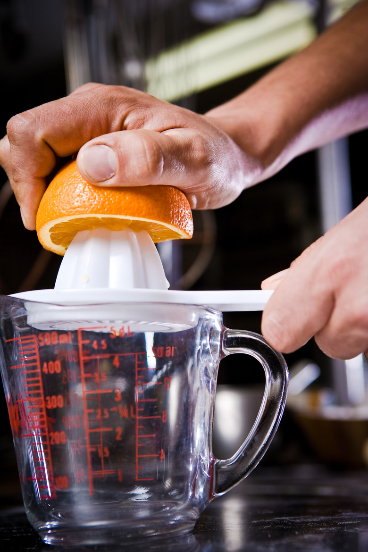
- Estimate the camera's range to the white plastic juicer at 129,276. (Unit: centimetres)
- 40.4 cm
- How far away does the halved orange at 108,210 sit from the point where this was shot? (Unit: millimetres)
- 378 mm
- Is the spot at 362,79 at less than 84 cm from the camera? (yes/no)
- yes
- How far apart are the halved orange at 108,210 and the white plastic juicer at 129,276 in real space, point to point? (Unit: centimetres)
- 4.2 cm
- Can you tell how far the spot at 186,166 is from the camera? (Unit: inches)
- 15.9 in
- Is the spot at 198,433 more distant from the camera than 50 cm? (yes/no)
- no
